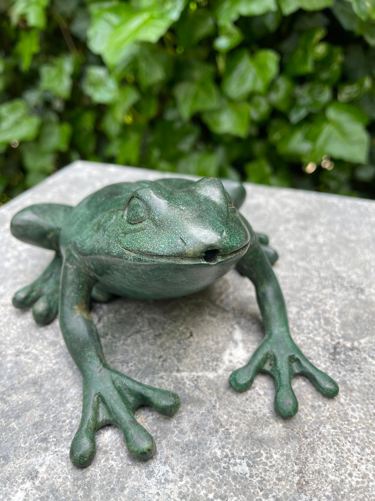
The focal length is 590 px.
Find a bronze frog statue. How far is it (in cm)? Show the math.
Location: (153, 268)
Opposite edges: (13, 218), (338, 388)
Apparent size = √((338 − 13)² + (388 − 218)²) = 367 px
True size ≈ 22.0 cm
Depth = focal length × true size / apparent size = 590 × 22.0 / 367 = 35.4 cm
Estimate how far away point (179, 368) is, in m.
0.377
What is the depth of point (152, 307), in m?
0.423
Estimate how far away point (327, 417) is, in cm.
34.9
